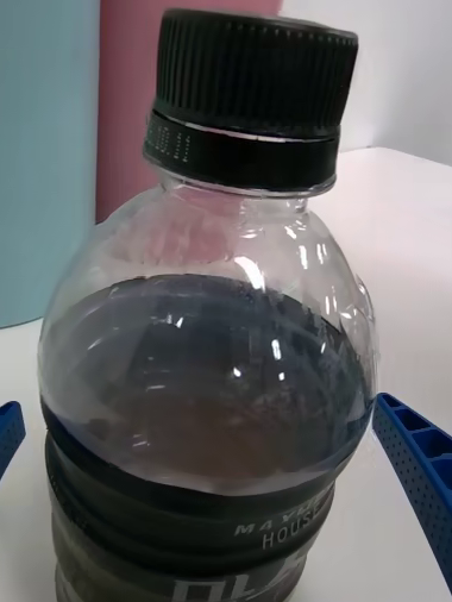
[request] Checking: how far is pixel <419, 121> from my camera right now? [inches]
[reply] Approximately 37.5 inches.
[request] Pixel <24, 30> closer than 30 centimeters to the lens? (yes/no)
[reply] Yes.
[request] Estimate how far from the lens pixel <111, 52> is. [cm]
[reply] Approximately 29.5 centimeters.
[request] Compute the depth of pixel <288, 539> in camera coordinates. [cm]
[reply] Approximately 9.3 centimeters.
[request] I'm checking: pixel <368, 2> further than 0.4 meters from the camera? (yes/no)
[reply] Yes.
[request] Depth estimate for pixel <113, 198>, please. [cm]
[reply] Approximately 35.5 centimeters.
